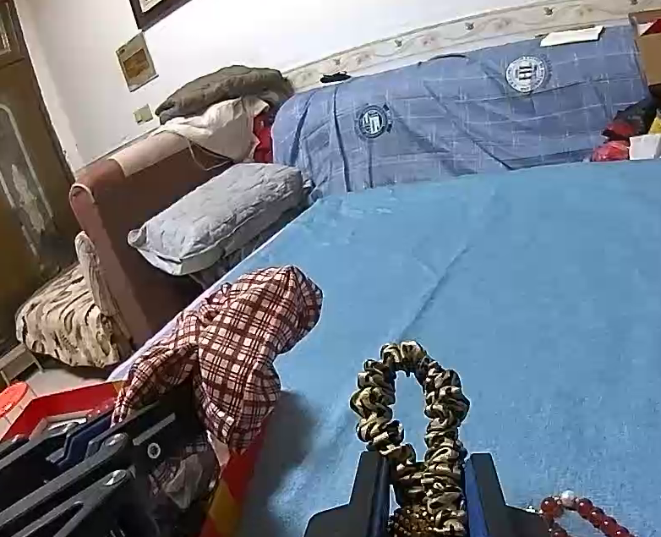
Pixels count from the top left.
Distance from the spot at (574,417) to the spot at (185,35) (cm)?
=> 276.0 cm or so.
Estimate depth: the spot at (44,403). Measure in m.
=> Maybe 0.426 m.
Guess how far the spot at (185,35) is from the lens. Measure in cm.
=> Around 248.6 cm.
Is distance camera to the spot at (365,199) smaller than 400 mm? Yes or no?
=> No
